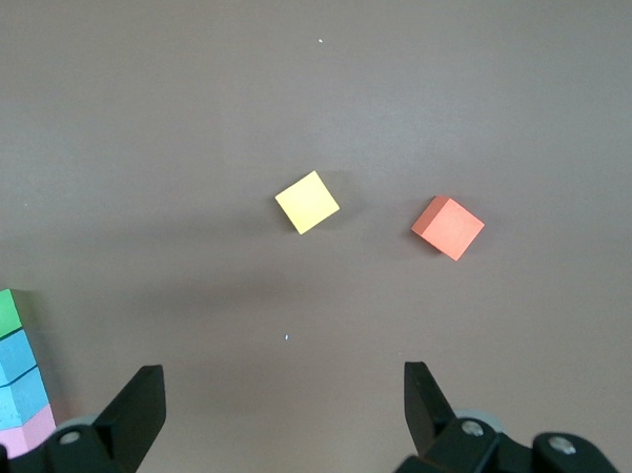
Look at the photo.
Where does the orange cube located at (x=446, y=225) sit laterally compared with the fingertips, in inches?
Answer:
Right 7.6 in
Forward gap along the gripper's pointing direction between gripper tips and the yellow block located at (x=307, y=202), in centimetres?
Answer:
Around 37.2 cm
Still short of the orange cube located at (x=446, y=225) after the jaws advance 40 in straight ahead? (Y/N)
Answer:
N
